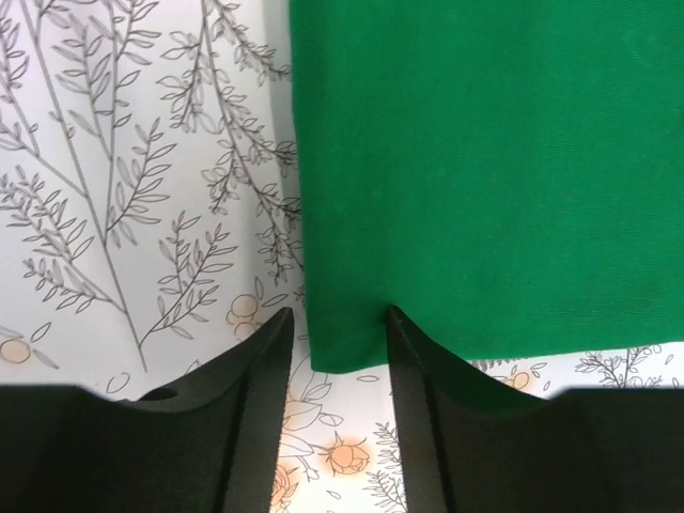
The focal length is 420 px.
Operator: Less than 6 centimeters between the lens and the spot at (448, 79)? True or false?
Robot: False.
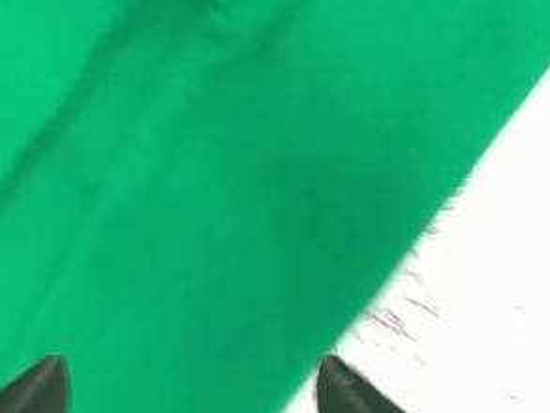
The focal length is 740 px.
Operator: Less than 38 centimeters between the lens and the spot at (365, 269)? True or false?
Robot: True.
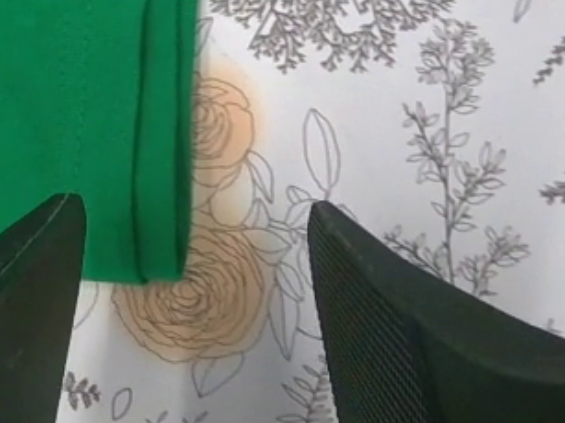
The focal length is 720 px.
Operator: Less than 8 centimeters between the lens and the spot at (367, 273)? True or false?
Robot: False.
